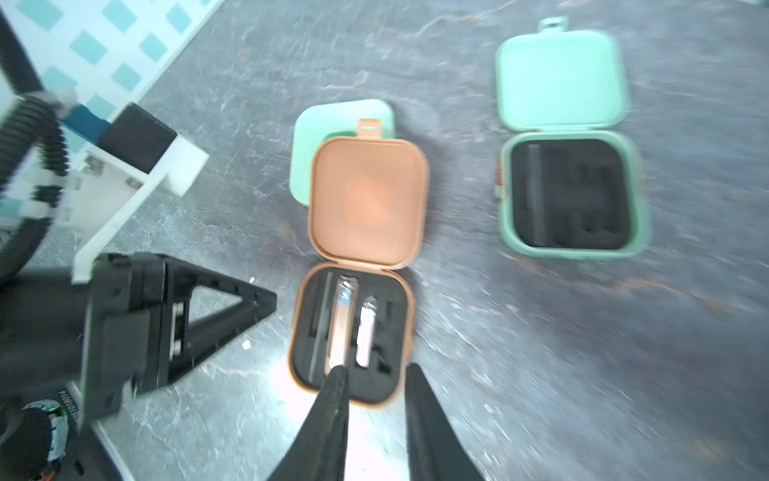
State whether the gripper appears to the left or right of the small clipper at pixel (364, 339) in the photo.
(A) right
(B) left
A
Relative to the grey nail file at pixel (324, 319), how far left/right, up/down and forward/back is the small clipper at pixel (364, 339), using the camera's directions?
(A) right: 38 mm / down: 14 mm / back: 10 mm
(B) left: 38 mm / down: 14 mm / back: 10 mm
A
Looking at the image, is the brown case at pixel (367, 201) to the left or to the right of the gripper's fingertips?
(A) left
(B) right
A
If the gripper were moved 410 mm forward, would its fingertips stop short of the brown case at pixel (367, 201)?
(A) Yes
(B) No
B
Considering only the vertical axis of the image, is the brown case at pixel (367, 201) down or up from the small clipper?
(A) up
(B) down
A
